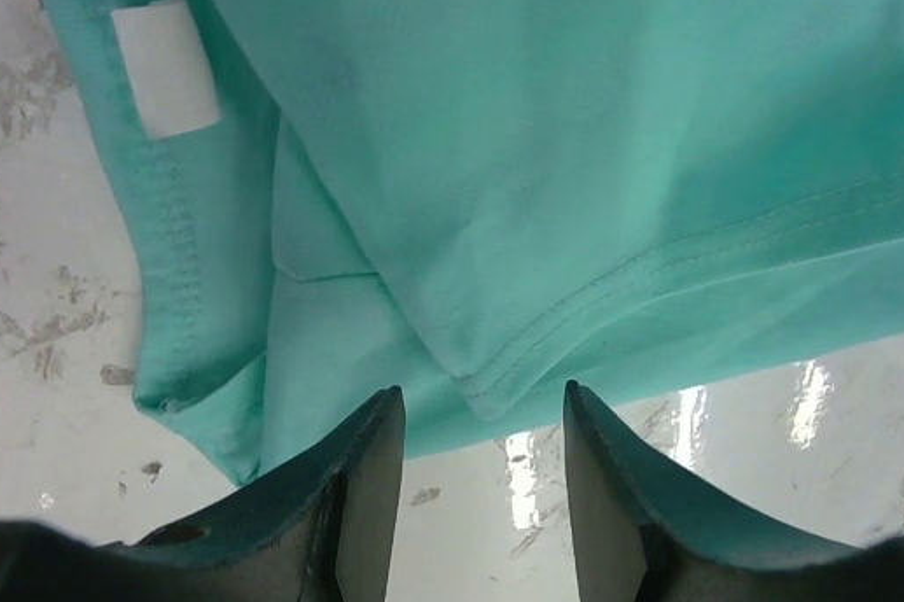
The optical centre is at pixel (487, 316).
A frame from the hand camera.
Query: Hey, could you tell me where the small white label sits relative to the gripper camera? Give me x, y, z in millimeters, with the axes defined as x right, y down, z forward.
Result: (-62, -51, 128)
